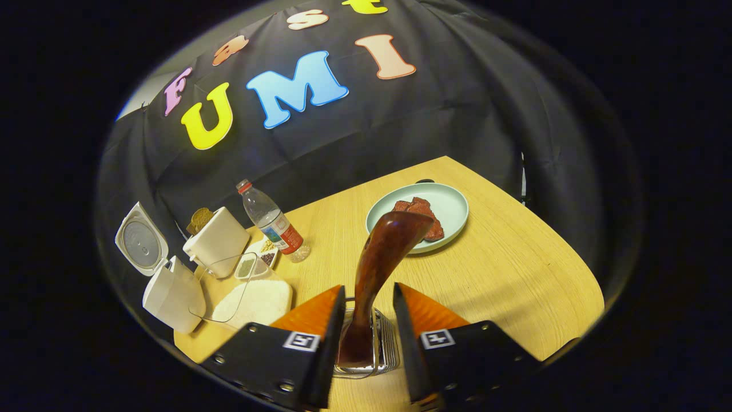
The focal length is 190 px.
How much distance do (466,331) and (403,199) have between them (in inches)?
14.71

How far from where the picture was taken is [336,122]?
0.626 metres

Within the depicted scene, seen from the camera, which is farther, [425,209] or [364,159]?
[364,159]

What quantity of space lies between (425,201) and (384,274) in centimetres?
29.2

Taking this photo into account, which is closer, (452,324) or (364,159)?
(452,324)

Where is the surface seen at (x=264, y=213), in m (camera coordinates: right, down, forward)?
(-0.208, 0.008, 0.328)

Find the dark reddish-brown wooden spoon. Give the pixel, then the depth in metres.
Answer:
(380,269), 0.098 metres

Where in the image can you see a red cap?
[243, 185]

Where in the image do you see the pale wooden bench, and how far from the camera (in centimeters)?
(514, 269), 17.9 centimeters

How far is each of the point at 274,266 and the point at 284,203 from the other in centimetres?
46.7

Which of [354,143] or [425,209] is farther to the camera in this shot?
[354,143]

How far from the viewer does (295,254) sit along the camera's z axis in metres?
0.379

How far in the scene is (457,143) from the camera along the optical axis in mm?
660

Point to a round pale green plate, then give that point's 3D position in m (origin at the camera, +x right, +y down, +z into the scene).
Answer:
(452, 208), at (0.161, -0.002, 0.322)

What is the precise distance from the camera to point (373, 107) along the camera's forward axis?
1.962 ft

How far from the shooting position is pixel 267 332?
0.060m

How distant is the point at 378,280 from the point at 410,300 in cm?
3.6

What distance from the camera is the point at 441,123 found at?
622mm

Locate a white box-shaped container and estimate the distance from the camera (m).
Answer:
(217, 240), 0.415 m

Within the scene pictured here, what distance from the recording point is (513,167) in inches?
21.73

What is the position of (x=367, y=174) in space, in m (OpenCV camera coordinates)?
(-0.001, -0.163, 0.746)

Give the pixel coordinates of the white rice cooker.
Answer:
[171, 292]

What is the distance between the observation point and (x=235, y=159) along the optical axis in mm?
647
